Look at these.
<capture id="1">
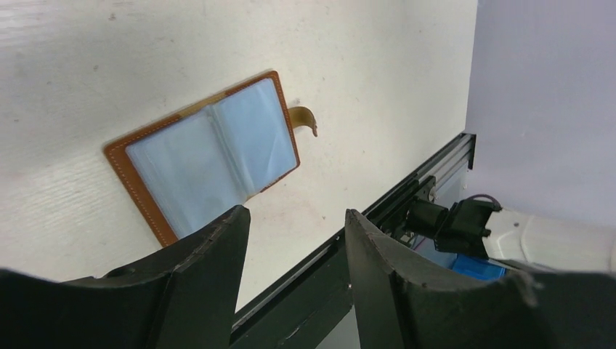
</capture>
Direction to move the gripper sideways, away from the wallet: right.
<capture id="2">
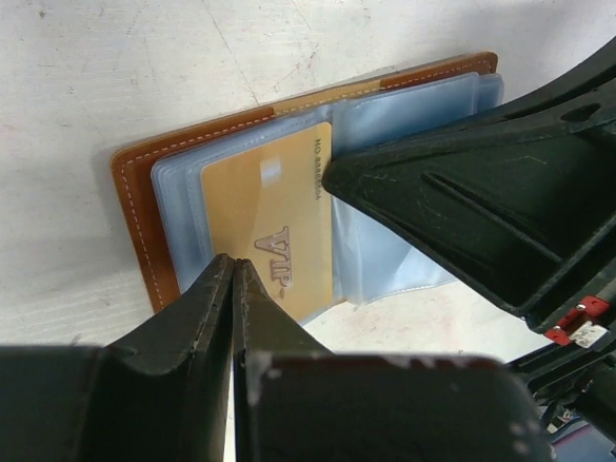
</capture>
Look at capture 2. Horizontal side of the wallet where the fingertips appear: right
